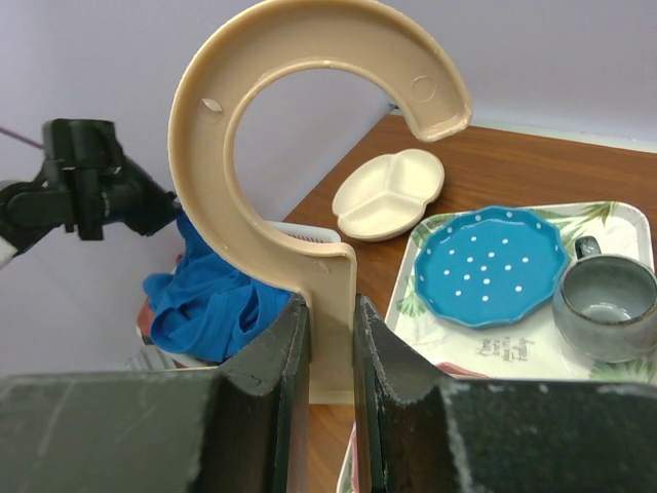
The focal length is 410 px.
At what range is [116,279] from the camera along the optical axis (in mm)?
745

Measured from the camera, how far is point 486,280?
532mm

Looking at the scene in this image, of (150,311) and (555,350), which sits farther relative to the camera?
(150,311)

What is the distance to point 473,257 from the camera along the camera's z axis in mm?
566

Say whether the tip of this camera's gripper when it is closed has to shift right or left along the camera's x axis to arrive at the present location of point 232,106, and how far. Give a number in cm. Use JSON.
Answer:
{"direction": "left", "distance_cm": 2.5}

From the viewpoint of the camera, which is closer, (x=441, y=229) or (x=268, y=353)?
(x=268, y=353)

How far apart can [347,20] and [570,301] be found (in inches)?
16.10

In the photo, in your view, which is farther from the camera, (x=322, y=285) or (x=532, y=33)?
(x=532, y=33)

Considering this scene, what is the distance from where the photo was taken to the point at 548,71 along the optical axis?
2.021 feet

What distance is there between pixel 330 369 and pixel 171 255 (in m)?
0.736

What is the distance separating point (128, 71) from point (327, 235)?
417 mm

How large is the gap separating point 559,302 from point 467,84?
1.677 feet

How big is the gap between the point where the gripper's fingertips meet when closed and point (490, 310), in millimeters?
407

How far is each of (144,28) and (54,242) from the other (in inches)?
14.84

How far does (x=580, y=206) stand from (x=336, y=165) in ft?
1.706

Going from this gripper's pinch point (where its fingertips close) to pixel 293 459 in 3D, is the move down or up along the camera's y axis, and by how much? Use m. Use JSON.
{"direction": "down", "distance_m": 0.017}

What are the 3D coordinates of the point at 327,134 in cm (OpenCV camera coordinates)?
(-2.0, -27.0, 91.7)

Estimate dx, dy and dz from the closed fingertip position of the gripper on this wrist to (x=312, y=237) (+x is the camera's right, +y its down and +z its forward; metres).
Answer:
(-0.036, -0.041, 0.485)

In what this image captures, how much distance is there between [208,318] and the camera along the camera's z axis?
1.700 feet

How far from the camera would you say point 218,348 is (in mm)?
521

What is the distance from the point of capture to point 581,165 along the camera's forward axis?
592 millimetres

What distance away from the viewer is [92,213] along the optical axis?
1.476ft

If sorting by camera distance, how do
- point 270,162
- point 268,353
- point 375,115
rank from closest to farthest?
point 268,353, point 270,162, point 375,115

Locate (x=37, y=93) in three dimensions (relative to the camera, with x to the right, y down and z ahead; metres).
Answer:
(-0.438, -0.232, 0.583)

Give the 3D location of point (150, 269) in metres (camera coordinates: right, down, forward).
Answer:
(-0.360, 0.033, 0.778)

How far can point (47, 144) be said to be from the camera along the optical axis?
1.403 feet

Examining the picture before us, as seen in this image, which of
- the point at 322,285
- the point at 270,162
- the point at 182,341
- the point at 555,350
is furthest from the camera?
the point at 270,162
